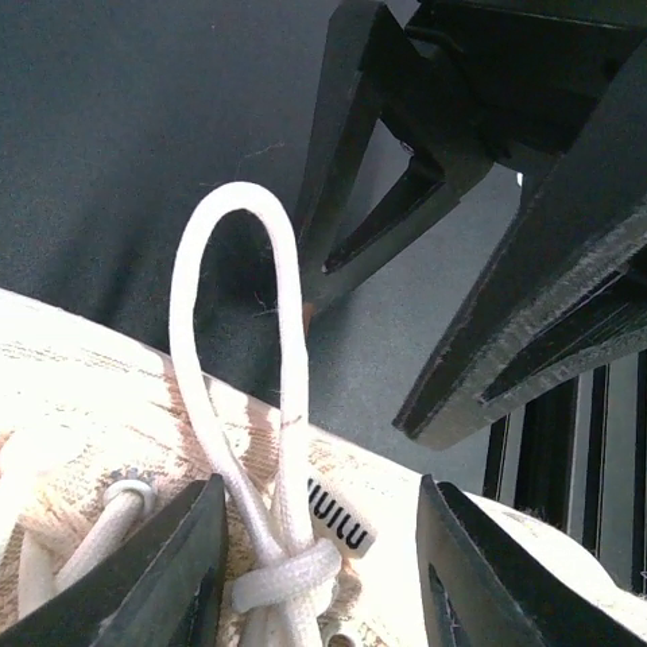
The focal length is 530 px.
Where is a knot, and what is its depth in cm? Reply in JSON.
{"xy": [303, 573], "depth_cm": 8.5}
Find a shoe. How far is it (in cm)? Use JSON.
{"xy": [42, 432], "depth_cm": 8.8}
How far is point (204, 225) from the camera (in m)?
0.11
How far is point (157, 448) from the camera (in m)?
0.10
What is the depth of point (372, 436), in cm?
17.3
